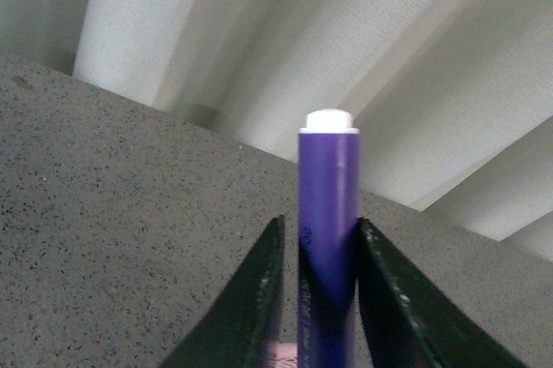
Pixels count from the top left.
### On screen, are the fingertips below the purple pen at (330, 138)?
yes

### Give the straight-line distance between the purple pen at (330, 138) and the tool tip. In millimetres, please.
28 mm

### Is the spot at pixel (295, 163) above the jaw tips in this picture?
yes

